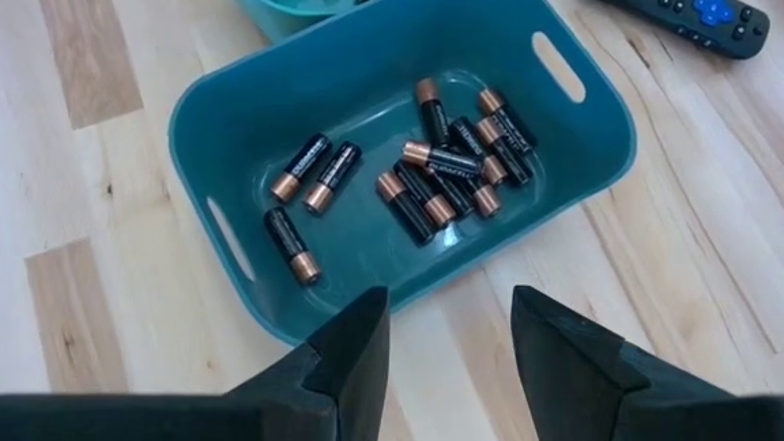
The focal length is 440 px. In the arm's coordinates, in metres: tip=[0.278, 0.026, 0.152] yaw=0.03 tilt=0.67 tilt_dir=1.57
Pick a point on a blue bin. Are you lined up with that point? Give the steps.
Blue bin: at (230, 127)
Spot straight below the gripper: (418, 346)
Gap right in the picture ≈ -0.106 m
Gap up in the picture ≈ 0.114 m
Picture right, in the arm's axes = (cos(yaw), sin(yaw)) = (cos(0.03), sin(0.03)) = (1.000, 0.030)
Picture up, in the arm's axes = (-sin(yaw), cos(yaw)) = (-0.030, 1.000)
Move = gap right · picture right + gap up · picture up = -0.106 · (1.000, 0.030) + 0.114 · (-0.030, 1.000) = (-0.109, 0.111) m
Goal = tip + move = (0.278, 0.026) + (-0.109, 0.111) = (0.169, 0.137) m
Length of the move = √((-0.109)² + 0.111²) = 0.156 m
Lined up (within 0.02 m)? 0.156 ≥ 0.02, so no
